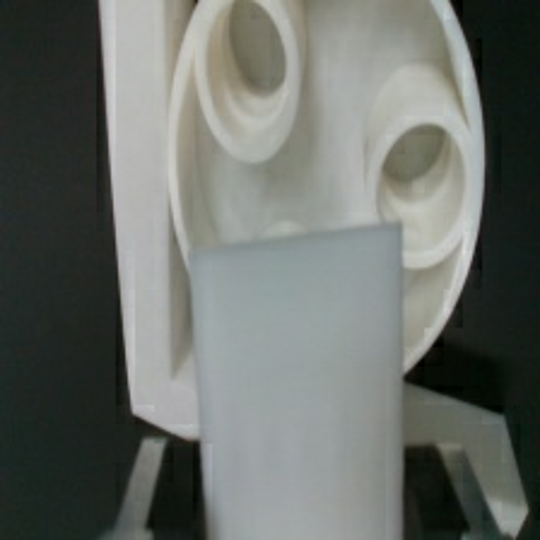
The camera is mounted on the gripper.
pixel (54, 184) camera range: 17.9 cm.
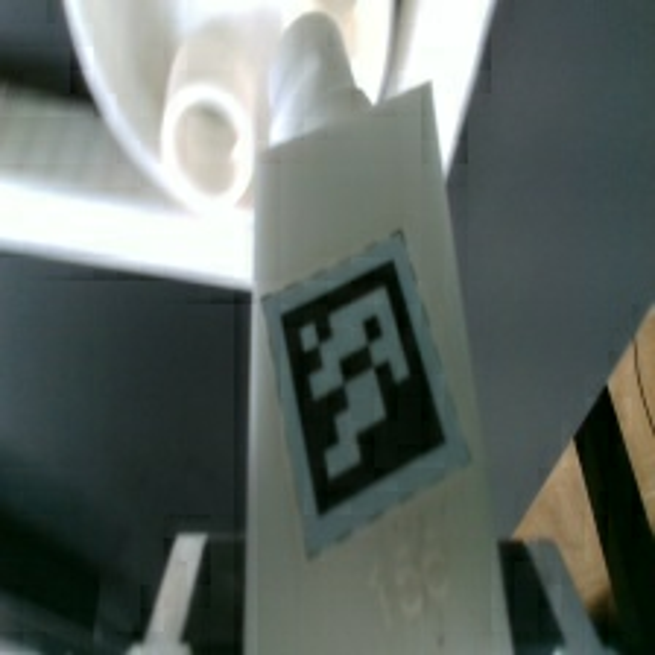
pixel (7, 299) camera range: 24.0 cm.
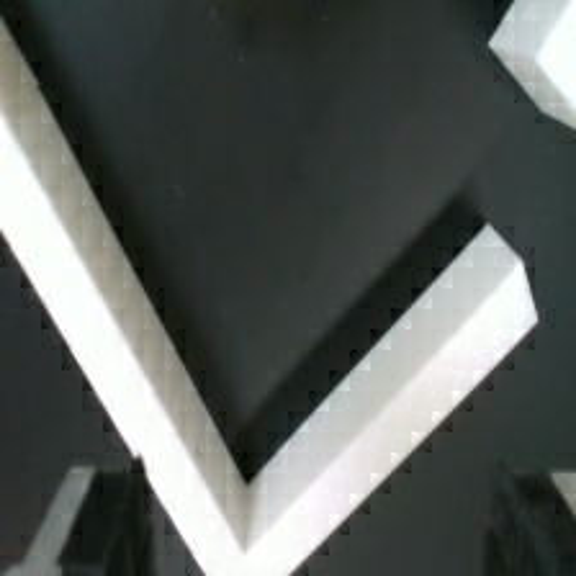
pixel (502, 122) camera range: 19.5 cm.
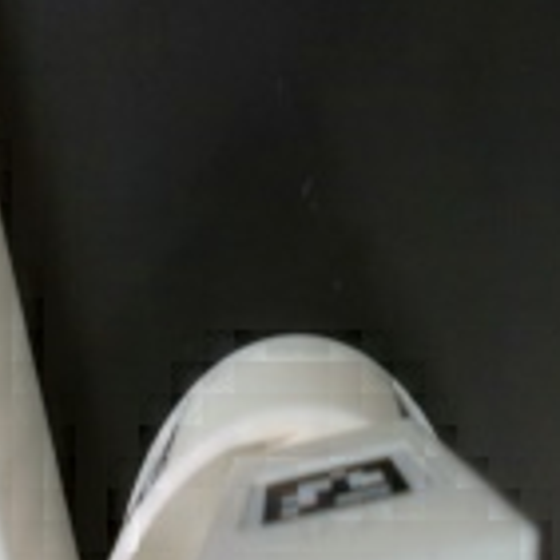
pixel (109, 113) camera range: 15.5 cm.
